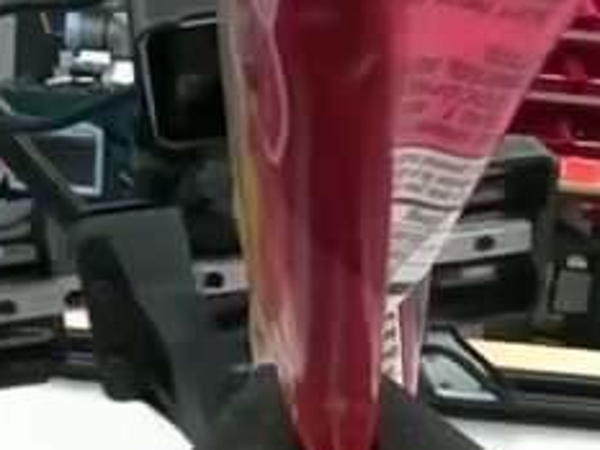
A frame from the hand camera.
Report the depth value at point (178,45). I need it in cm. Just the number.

22.8

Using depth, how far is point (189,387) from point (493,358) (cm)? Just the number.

59.8

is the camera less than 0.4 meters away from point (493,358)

nope

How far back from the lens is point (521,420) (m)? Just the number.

0.639

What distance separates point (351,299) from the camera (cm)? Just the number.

7.5

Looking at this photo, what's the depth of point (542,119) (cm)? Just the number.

356.6

